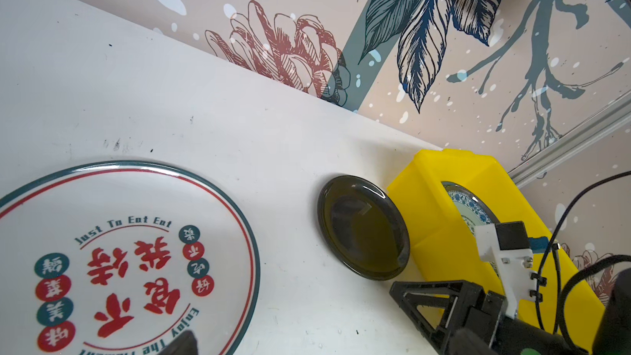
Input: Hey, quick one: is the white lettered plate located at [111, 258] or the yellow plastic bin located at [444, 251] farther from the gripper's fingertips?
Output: the yellow plastic bin
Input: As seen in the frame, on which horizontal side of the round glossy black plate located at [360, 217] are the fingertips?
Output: left
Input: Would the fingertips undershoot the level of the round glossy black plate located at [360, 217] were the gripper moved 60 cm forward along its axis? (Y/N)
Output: N
